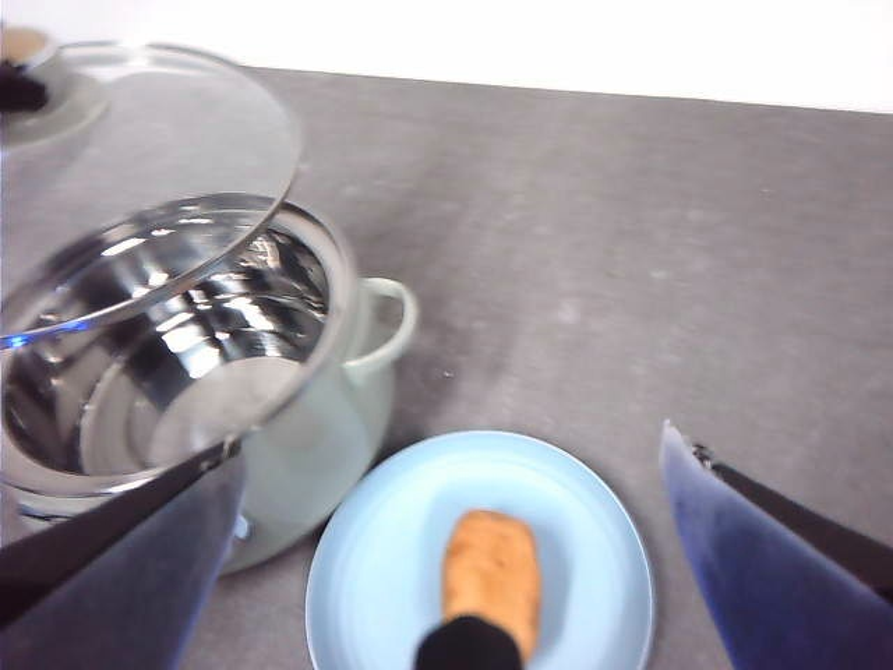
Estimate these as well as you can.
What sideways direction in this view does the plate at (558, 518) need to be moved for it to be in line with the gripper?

left

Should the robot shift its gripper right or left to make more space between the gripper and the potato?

left

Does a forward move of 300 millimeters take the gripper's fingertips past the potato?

Yes

